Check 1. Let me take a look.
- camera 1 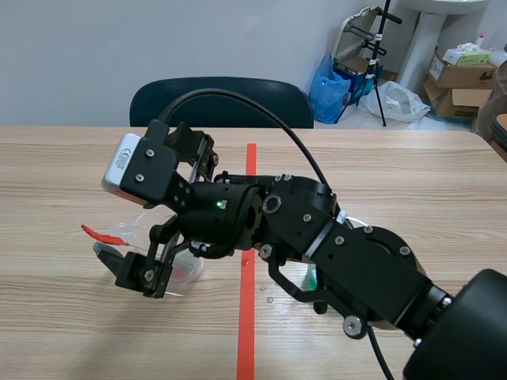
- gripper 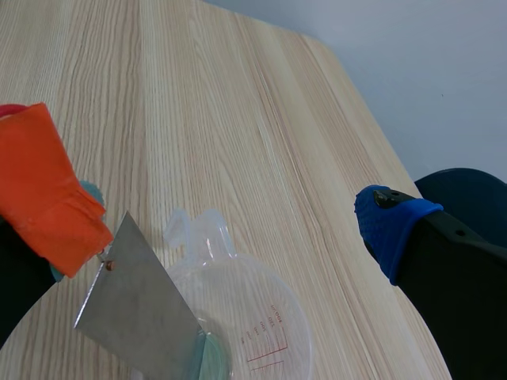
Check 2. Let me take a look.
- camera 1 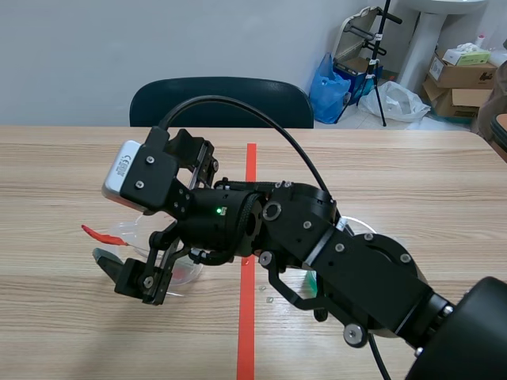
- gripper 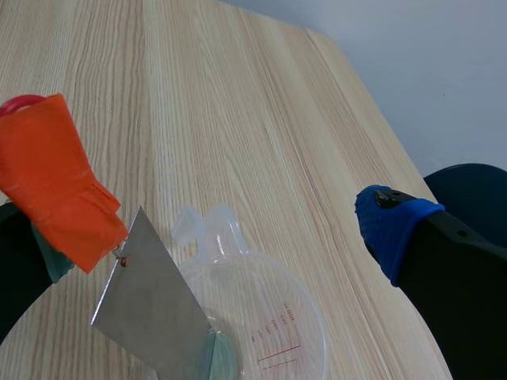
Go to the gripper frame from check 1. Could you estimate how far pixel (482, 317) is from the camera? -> about 0.07 m
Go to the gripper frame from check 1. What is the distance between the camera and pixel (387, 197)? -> about 0.10 m
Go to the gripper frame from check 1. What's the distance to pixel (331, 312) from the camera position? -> about 0.29 m
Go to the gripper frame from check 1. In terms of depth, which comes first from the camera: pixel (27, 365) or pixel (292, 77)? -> pixel (27, 365)
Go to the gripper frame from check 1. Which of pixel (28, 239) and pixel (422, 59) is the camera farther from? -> pixel (422, 59)
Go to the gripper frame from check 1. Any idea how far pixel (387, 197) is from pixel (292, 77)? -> about 0.46 m
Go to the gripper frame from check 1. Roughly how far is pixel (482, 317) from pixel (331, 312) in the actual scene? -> about 0.24 m
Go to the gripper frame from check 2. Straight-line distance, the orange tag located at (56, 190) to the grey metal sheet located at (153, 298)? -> about 0.06 m
